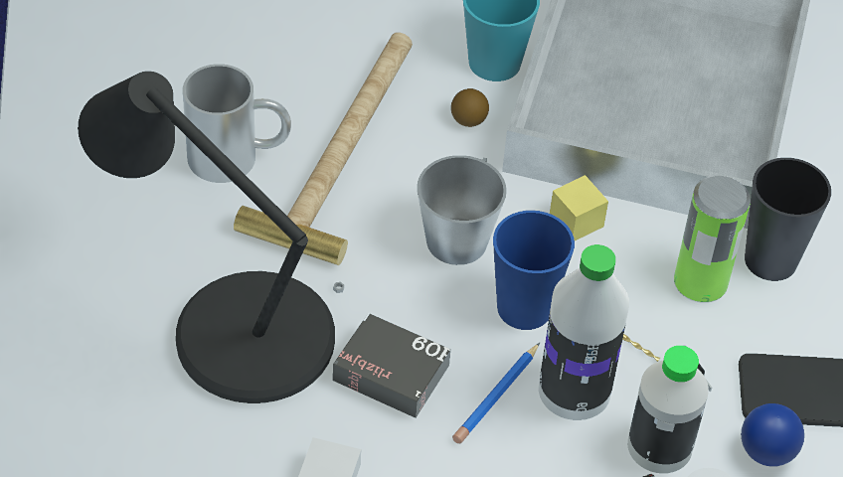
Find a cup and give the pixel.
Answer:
(459, 200)

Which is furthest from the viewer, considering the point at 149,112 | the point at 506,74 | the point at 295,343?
the point at 506,74

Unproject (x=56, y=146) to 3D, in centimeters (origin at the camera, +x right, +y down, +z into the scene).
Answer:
(-37.1, -9.3, 200.1)

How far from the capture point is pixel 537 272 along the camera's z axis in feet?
5.886

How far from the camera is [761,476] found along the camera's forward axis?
1.784 metres

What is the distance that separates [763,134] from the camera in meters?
2.052

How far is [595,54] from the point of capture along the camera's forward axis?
6.943 ft

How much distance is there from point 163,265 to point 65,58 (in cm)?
30.5

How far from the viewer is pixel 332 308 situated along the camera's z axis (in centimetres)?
188.5

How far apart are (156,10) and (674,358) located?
0.753 metres

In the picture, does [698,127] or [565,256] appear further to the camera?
[698,127]

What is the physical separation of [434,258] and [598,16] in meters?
0.390

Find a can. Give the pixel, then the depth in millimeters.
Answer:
[711,238], 1831 millimeters

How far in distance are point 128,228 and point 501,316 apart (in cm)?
37.8

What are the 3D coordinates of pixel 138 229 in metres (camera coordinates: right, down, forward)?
(-0.278, -0.009, 1.937)

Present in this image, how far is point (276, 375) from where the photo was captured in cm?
181.0

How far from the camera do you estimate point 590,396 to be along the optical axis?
1786 mm

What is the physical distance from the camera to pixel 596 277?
1.683m

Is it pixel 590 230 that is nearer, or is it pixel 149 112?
pixel 149 112
